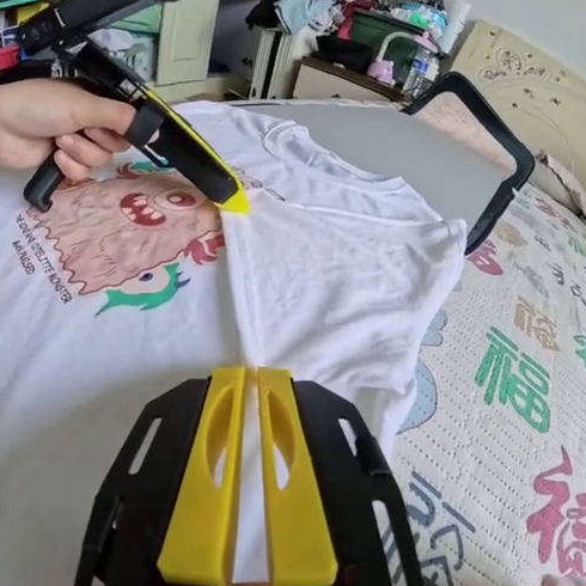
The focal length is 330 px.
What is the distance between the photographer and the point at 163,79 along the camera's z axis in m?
2.51

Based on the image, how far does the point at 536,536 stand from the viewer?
209 mm

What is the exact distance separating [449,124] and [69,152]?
171.8 centimetres

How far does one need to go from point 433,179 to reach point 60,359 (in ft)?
2.62

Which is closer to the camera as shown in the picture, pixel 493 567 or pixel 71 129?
pixel 493 567

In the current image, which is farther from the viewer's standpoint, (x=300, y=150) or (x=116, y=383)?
(x=300, y=150)

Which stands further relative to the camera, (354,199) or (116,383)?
(354,199)

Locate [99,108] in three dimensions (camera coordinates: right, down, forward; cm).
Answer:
(-15.5, -16.7, 24.2)

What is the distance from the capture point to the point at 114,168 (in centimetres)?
40.4

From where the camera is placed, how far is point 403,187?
0.57 m

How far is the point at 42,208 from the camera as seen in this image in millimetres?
298

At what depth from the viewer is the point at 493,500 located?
229 mm

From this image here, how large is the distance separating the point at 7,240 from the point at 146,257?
15.7 centimetres

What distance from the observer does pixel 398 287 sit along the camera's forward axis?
368 millimetres

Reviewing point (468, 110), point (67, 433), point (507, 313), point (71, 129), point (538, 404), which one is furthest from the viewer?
point (468, 110)

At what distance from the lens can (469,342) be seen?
14.44 inches

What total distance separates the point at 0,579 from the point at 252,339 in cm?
23.7

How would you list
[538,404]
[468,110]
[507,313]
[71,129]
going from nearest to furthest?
[71,129] → [538,404] → [507,313] → [468,110]

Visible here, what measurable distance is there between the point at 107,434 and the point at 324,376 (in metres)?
0.16

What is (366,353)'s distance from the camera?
0.920 feet

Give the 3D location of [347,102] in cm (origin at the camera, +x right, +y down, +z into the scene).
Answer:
(22.7, -77.0, 127.3)

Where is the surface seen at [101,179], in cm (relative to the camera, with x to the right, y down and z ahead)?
(-23.3, -15.4, 37.8)

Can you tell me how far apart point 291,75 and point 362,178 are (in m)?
2.12
